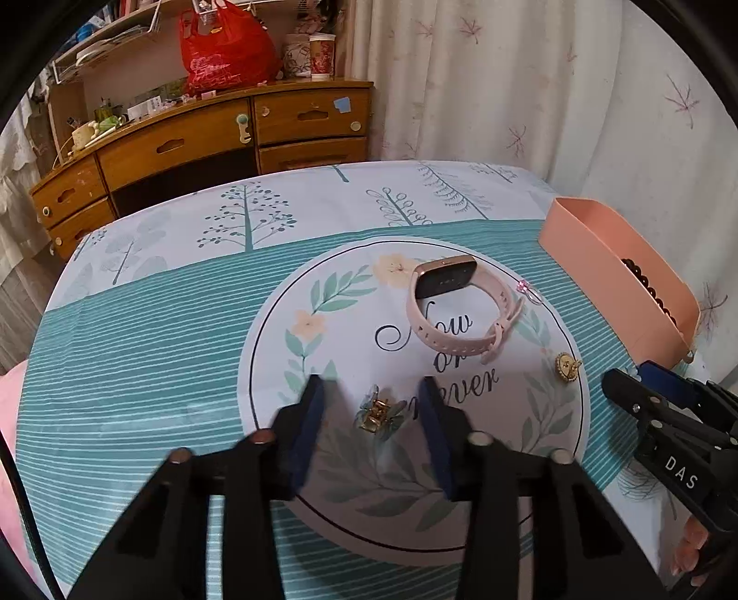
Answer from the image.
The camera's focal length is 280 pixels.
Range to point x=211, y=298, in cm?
16.1 centimeters.
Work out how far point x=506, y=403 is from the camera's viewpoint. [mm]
128 millimeters.
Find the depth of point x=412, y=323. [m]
0.153 meters.
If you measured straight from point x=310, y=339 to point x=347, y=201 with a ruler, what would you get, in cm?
14.8 centimeters.
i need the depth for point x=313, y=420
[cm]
9.9 centimeters.
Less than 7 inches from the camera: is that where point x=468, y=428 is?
Yes.
